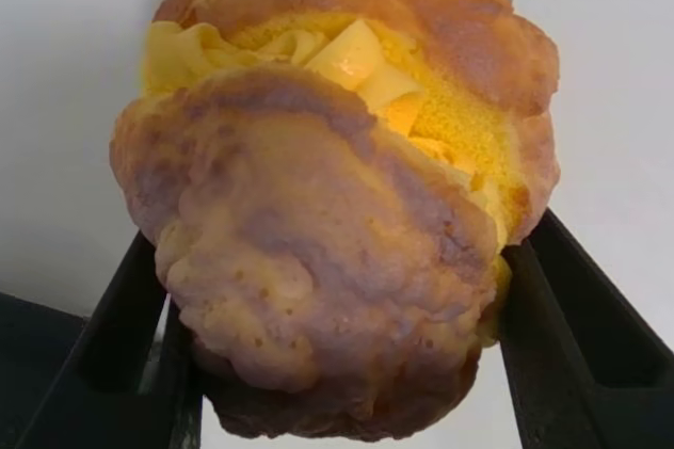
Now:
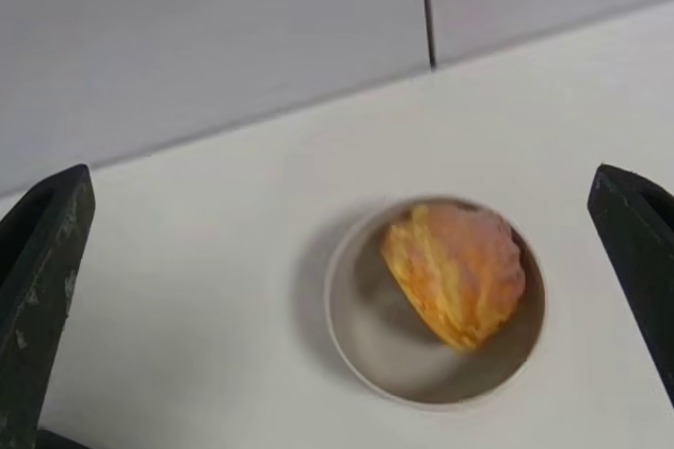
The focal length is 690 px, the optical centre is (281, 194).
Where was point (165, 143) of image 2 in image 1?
out of view
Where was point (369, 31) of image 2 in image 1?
out of view
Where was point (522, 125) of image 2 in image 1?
out of view
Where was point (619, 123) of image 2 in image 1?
out of view
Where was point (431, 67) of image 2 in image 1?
out of view
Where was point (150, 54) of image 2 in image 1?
out of view
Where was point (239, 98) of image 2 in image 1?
out of view
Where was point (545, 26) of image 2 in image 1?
out of view
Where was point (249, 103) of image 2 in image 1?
out of view
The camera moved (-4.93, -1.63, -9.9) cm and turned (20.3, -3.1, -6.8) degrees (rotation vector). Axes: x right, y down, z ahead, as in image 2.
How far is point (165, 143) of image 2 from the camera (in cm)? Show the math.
In image 1: out of view, so can't triangulate
Depth by eye ≈ 50.2 cm
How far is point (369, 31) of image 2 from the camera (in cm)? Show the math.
In image 1: out of view, so can't triangulate
Depth by eye ≈ 42.6 cm
